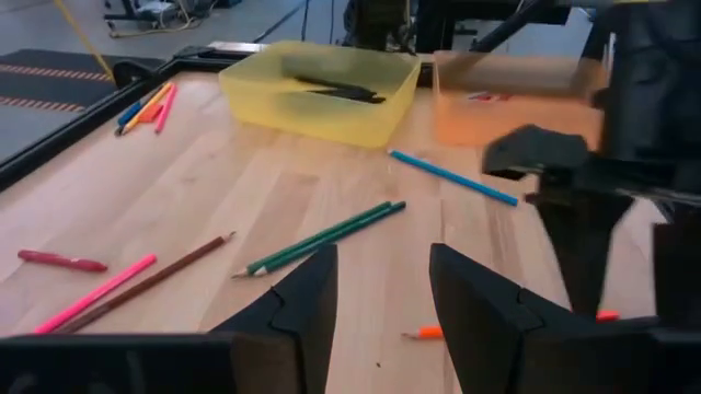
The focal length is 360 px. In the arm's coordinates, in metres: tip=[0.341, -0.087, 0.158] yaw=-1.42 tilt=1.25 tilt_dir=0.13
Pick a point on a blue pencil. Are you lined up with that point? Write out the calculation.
Blue pencil: at (439, 171)
Going straight down, the gripper lands: below the picture
Gap right in the picture ≈ 0.099 m
Gap up in the picture ≈ 0.277 m
Picture right, in the arm's axes = (cos(yaw), sin(yaw)) = (cos(-1.42), sin(-1.42)) = (0.150, -0.989)
Picture up, in the arm's axes = (-sin(yaw), cos(yaw)) = (0.989, 0.150)
Move = gap right * picture right + gap up * picture up = 0.099 * (0.150, -0.989) + 0.277 * (0.989, 0.150) = (0.289, -0.056) m
New position = tip + move = (0.341, -0.087) + (0.289, -0.056) = (0.630, -0.143) m
Length of the move = sqrt(0.289^2 + (-0.056)^2) = 0.294 m
Lined up (within 0.02 m)? 0.294 >= 0.02, so no
